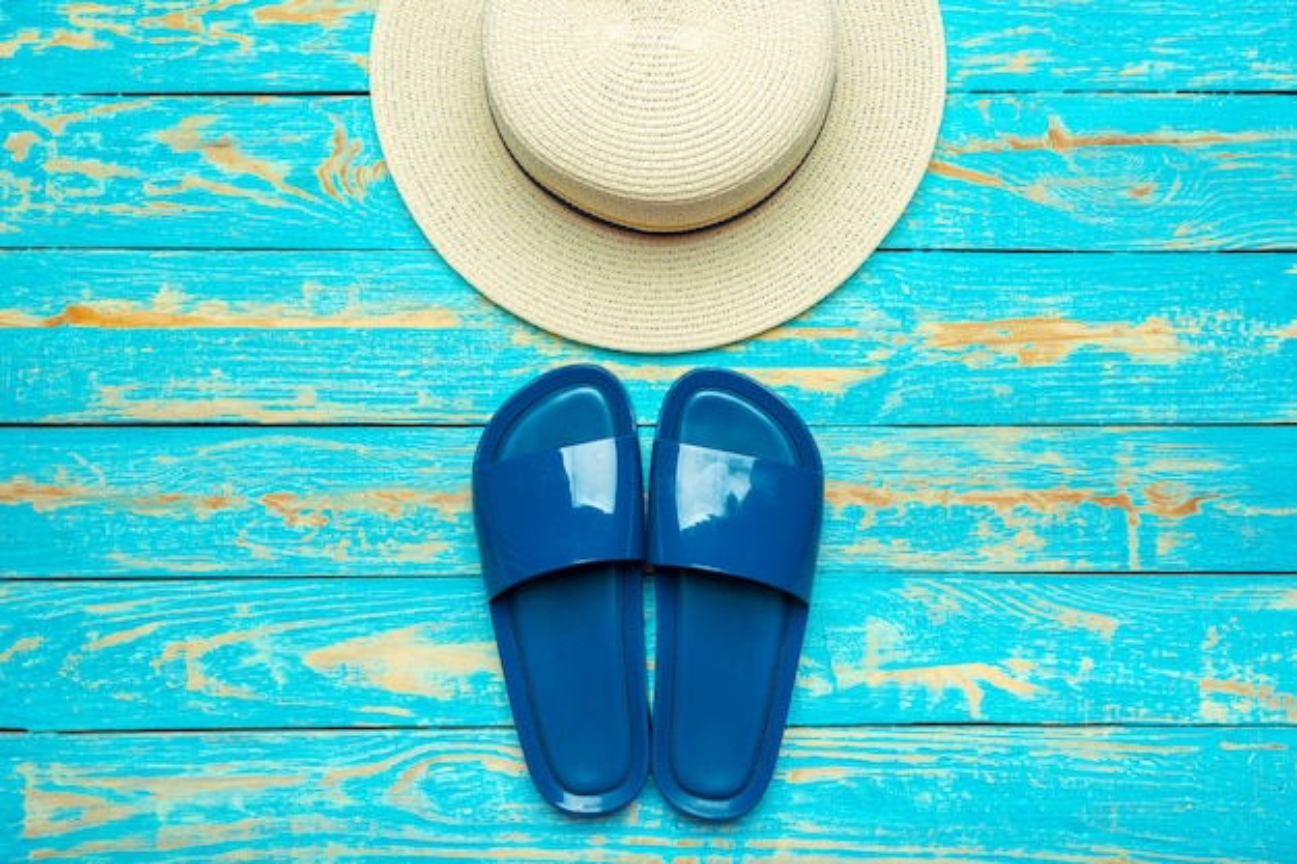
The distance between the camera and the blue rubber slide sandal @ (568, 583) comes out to 92.0 centimetres.
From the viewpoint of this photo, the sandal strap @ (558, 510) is 89.4 centimetres away.
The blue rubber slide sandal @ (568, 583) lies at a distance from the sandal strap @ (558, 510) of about 5.2 centimetres.
